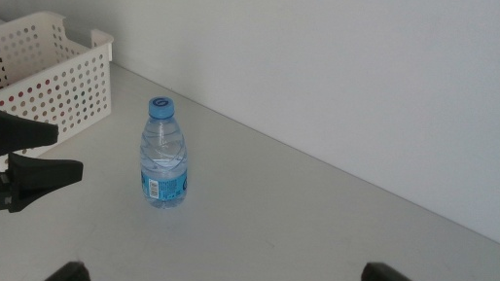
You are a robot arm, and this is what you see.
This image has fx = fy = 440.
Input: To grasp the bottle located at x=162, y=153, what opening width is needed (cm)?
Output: 6.2 centimeters.
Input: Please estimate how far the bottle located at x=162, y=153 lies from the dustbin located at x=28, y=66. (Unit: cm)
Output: 41.4 centimeters.
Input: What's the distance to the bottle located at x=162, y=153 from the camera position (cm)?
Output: 57.1 centimeters.
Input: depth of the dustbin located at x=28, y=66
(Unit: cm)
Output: 82.8 centimeters.
